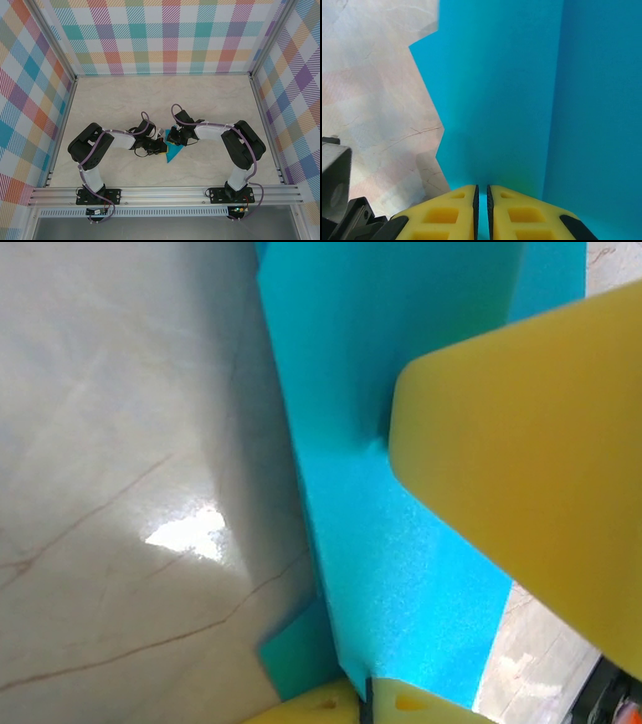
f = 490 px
1. In this camera frame, is the soft white glare at (192, 529) above or below where the gripper is pointing, i.e. should it move up or down?
a: down b: up
b
2. Tell me whether the soft white glare at (192, 529) sits left of the fingers.
a: No b: Yes
b
